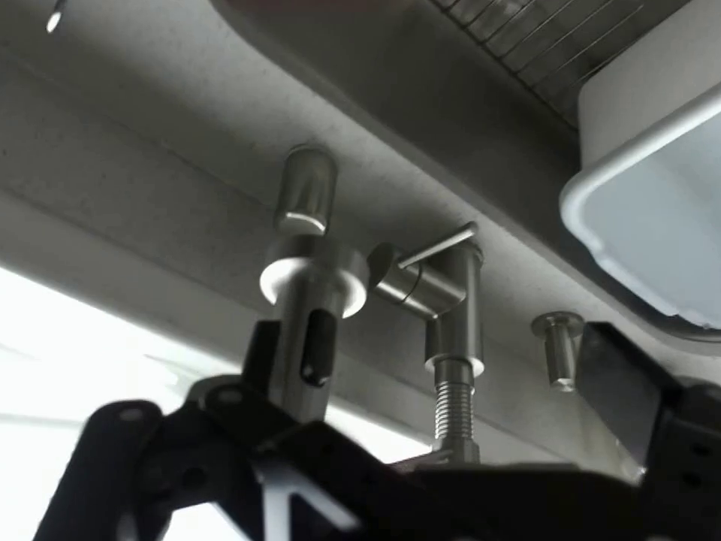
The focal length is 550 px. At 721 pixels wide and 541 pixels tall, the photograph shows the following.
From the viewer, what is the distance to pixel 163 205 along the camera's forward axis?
16.16 inches

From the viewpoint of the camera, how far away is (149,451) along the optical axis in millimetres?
97

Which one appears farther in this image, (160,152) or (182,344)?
(160,152)

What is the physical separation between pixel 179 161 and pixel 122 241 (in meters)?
0.094

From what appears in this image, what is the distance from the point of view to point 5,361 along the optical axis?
0.393m

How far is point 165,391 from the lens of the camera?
0.408 metres

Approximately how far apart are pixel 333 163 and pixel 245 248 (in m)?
0.100

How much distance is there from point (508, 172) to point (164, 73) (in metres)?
0.323

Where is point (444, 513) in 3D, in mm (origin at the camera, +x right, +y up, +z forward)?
(11, -33, 75)

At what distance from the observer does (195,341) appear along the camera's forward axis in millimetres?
368

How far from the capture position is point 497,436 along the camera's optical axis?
0.573 metres

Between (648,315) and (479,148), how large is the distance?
0.867 feet

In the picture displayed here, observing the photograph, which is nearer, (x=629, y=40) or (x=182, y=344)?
(x=182, y=344)

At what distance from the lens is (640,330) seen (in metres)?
0.604

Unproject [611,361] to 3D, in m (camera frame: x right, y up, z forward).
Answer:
(0.063, -0.023, 0.145)

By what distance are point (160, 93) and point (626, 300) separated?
0.487 metres

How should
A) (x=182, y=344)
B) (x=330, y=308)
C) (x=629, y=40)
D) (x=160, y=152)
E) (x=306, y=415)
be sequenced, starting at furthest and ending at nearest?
1. (x=629, y=40)
2. (x=160, y=152)
3. (x=182, y=344)
4. (x=330, y=308)
5. (x=306, y=415)

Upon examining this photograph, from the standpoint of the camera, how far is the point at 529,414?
0.619 metres

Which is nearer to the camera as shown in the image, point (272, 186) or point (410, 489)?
point (410, 489)

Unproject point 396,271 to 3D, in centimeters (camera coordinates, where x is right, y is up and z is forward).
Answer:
(2.8, -0.1, 44.0)

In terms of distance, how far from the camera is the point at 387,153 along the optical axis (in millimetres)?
428

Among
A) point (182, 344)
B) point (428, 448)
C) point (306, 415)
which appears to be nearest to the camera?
point (306, 415)

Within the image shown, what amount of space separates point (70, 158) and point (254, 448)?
35.2 centimetres
